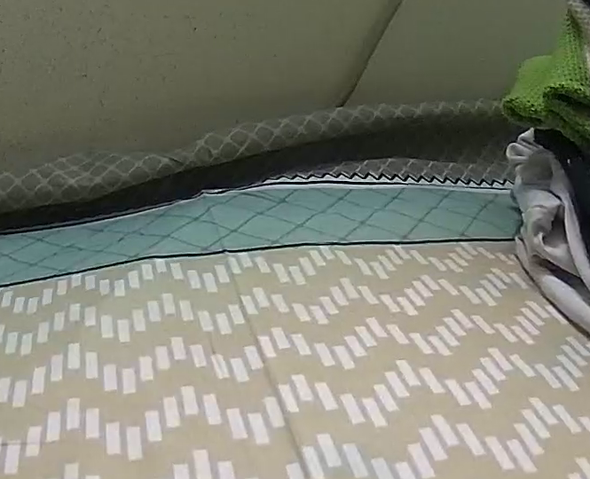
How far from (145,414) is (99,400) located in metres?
0.02

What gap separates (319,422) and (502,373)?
0.07 meters

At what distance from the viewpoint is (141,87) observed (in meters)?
0.39

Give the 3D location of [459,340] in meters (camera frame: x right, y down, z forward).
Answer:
(0.064, 0.038, 0.252)

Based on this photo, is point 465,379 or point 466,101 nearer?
point 465,379

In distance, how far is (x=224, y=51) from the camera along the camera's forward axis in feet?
1.32

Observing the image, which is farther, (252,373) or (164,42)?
(164,42)

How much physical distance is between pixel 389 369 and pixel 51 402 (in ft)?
0.39

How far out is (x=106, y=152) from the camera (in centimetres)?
39.5

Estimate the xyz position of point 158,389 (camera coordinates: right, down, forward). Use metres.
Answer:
(-0.046, 0.050, 0.218)

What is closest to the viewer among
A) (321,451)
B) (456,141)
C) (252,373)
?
(321,451)

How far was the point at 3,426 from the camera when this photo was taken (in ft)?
0.65

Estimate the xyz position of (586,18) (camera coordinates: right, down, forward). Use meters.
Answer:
(0.144, -0.117, 0.299)

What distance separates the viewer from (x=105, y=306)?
10.57 inches

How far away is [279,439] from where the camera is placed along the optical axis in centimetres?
19.7

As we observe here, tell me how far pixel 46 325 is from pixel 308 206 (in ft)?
0.53

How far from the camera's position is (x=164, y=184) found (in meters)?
0.37

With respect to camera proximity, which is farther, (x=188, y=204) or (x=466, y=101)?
(x=466, y=101)

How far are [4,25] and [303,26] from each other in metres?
0.18

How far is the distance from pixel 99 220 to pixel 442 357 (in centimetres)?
20.4

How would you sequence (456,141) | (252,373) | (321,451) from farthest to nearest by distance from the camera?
(456,141), (252,373), (321,451)

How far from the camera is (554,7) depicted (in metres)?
0.47

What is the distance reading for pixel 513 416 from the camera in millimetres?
209
